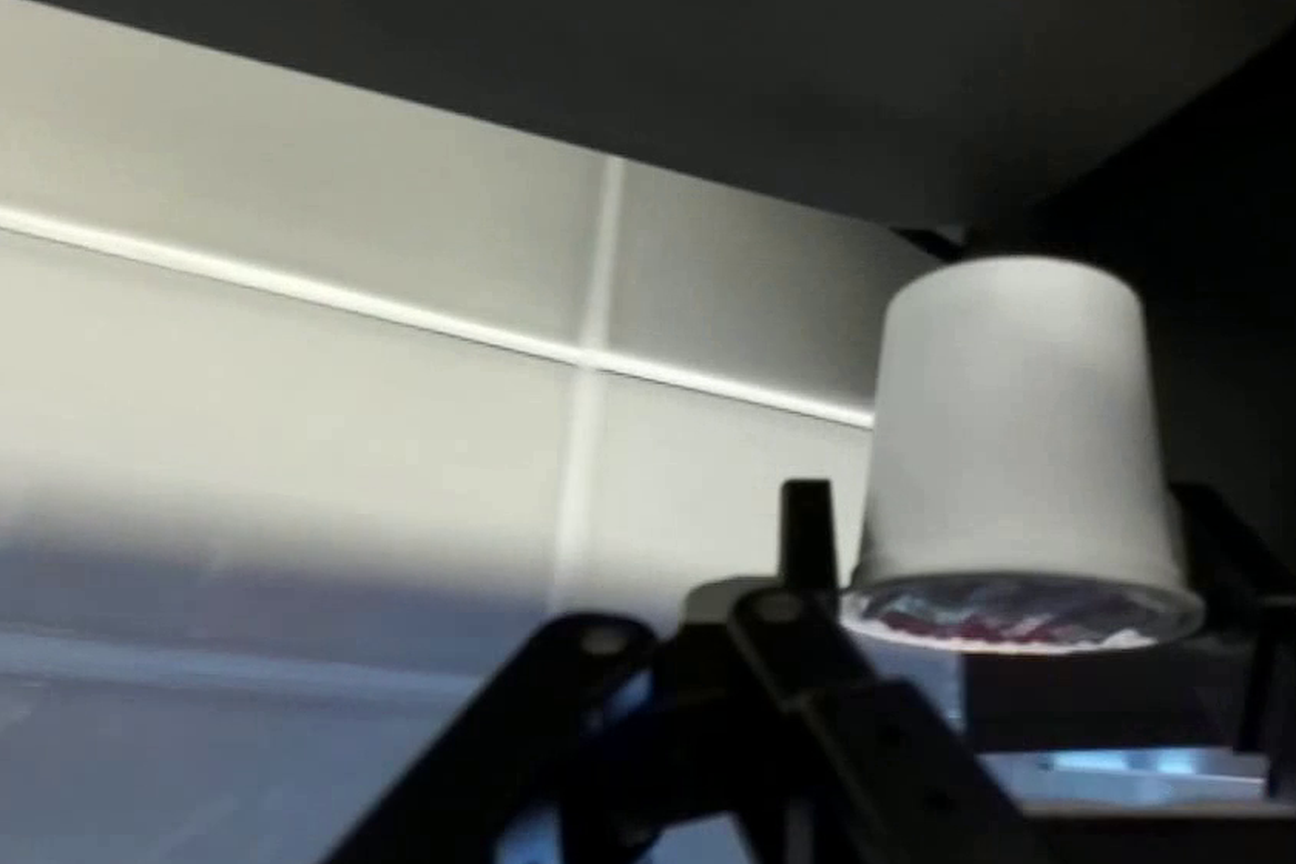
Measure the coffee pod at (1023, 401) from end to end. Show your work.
Physical size ≈ 5.8 cm
Edge pixels: (1023, 256), (1023, 654)
Size in pixels = 654 − 256 = 398 px
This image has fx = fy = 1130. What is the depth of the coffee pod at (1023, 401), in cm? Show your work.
Distance from the camera = focal length × physical size / size in pixels = 1130 × 5.8 / 398 = 16.5 cm
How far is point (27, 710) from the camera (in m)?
0.27
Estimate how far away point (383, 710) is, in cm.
30.5
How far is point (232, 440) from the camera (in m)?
0.30
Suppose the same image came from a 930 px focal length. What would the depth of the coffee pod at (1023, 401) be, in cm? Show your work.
Distance from the camera = focal length × physical size / size in pixels = 930 × 5.8 / 398 = 13.6 cm
